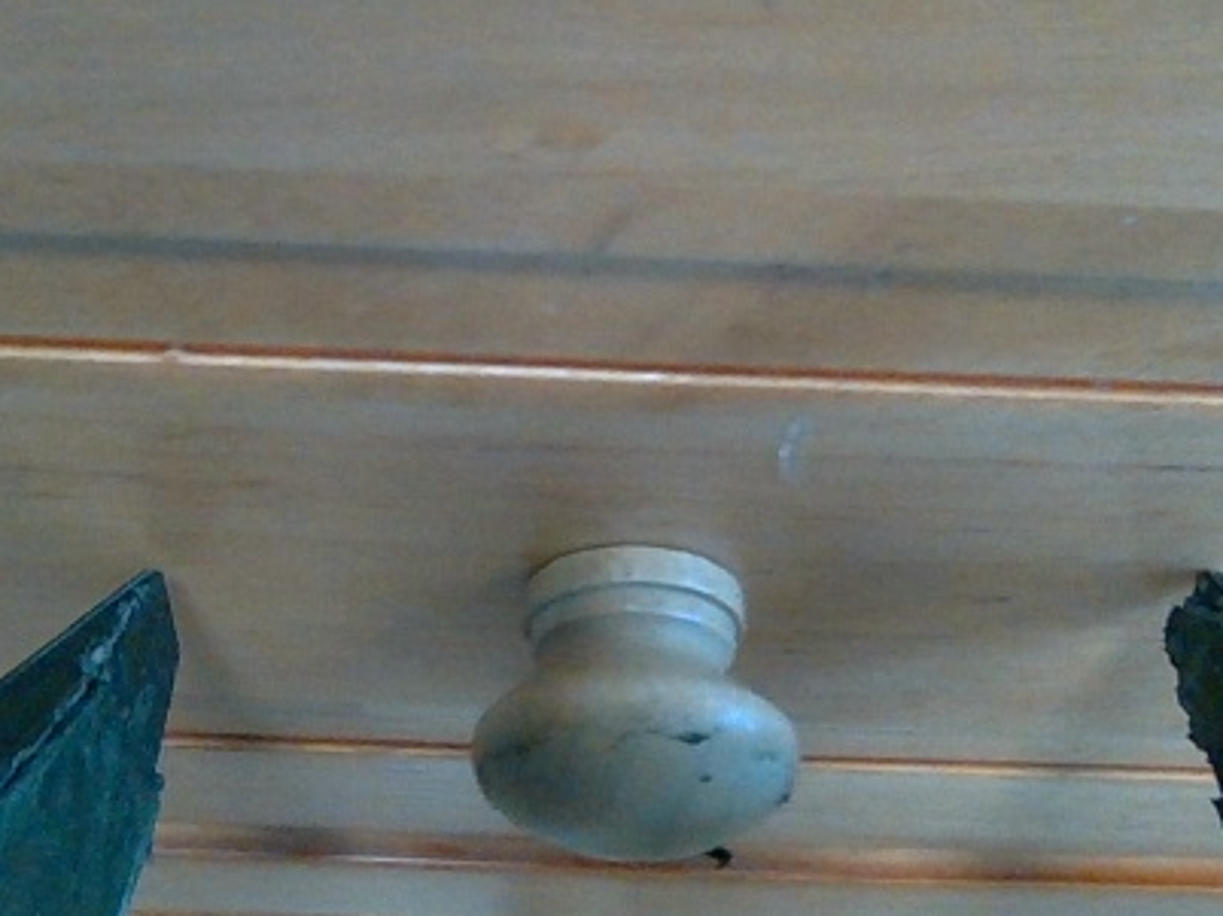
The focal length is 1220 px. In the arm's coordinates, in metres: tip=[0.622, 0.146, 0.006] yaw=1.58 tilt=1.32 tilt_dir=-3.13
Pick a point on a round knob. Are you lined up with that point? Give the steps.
Round knob: at (631, 753)
Going straight down, the gripper lands at: (651, 599)
Error right in the picture ≈ -0.002 m
Error up in the picture ≈ -0.017 m
Picture right, in the arm's axes = (cos(yaw), sin(yaw)) = (cos(1.58), sin(1.58)) = (-0.009, 1.000)
Picture up, in the arm's axes = (-sin(yaw), cos(yaw)) = (-1.000, -0.009)
Move = error right × picture right + error up × picture up = -0.002 × (-0.009, 1.000) + (-0.017) × (-1.000, -0.009) = (0.017, -0.002) m
New position = tip + move = (0.622, 0.146) + (0.017, -0.002) = (0.639, 0.144) m
Length of the move = √(0.017² + (-0.002)²) = 0.017 m
Lined up (within 0.02 m)? 0.017 < 0.02, so yes
